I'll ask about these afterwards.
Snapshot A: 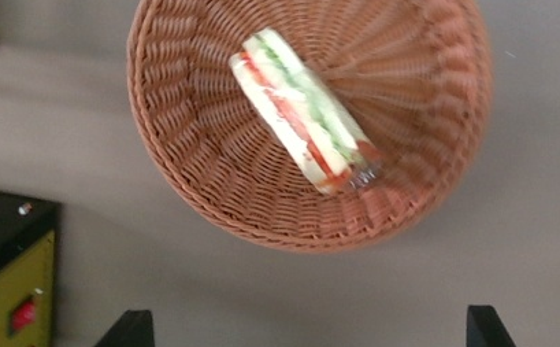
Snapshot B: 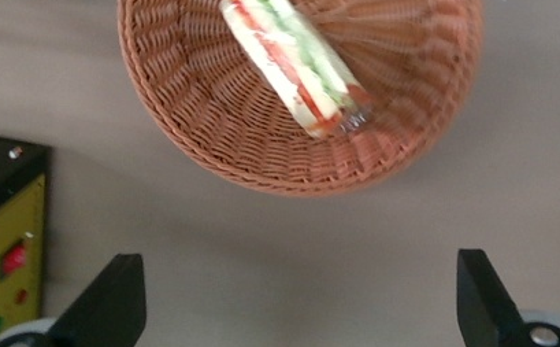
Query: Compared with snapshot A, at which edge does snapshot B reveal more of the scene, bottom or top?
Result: bottom
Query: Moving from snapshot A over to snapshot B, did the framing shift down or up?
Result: down
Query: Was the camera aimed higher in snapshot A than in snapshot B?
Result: yes
